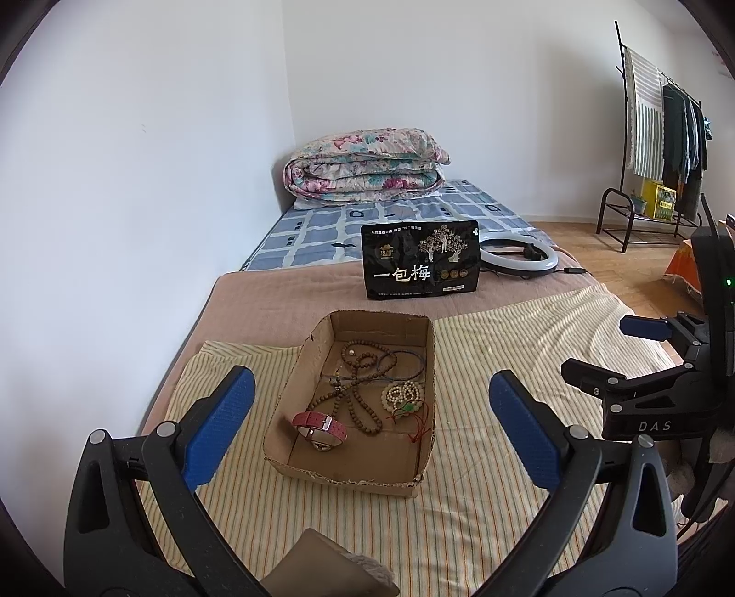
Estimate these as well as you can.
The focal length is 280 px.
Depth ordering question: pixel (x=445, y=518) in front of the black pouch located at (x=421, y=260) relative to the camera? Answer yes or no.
yes

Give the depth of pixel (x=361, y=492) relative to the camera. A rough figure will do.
10 in

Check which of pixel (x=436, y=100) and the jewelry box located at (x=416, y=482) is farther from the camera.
pixel (x=436, y=100)

